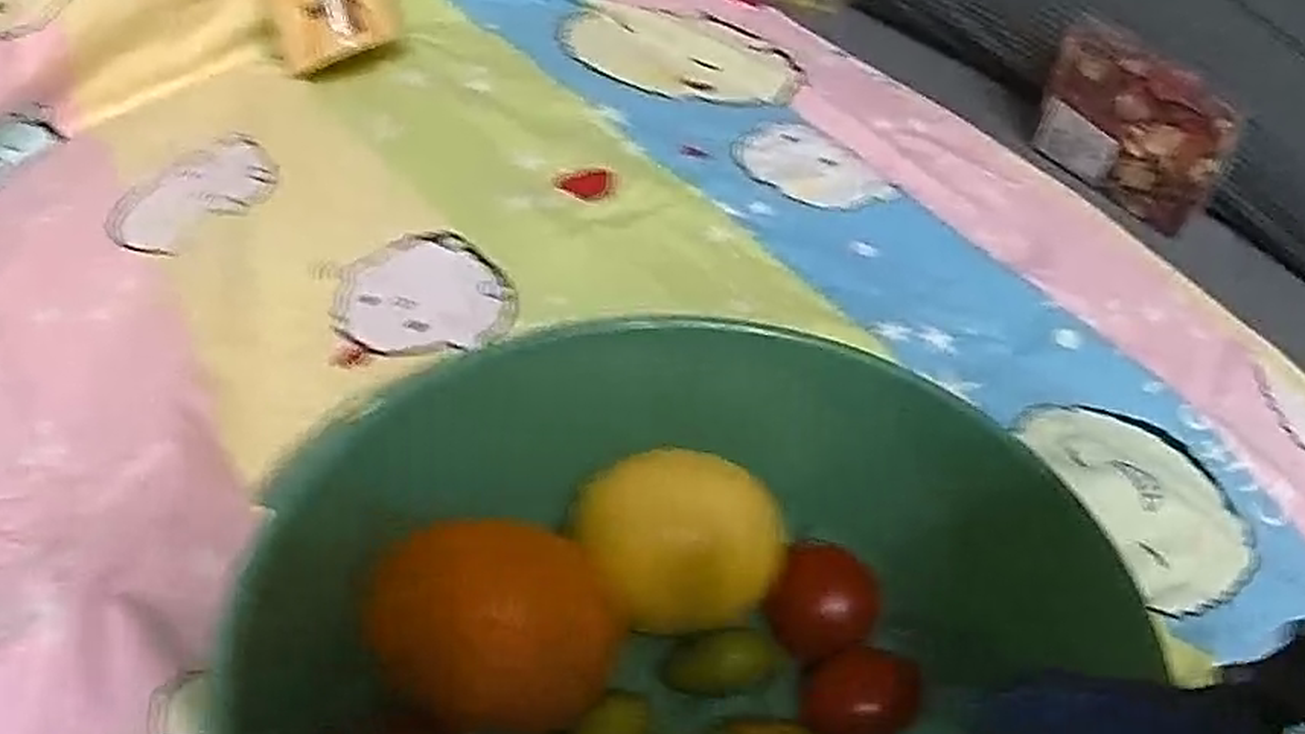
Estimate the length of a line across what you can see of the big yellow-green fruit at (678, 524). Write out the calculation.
Physical size ~ 5.3 cm
Opposite edges: (633, 457), (742, 619)
Size in the image = sqrt((742 - 633)**2 + (619 - 457)**2) = 195 px
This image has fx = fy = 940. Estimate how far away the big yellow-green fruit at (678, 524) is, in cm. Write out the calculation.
Depth = focal length * physical size / size in the image = 940 * 5.3 / 195 = 25.5 cm
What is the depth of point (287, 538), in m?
0.197
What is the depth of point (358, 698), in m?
0.224
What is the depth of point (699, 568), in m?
0.243
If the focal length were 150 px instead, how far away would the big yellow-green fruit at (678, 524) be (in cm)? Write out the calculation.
Depth = focal length * physical size / size in the image = 150 * 5.3 / 195 = 4.1 cm
